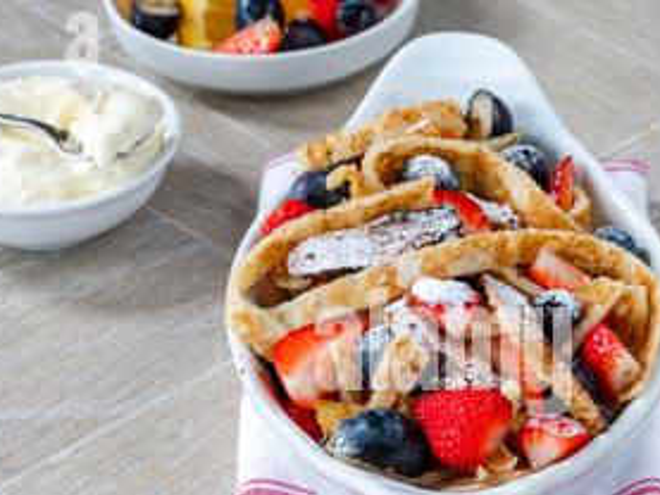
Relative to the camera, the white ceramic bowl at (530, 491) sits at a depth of 71 cm.
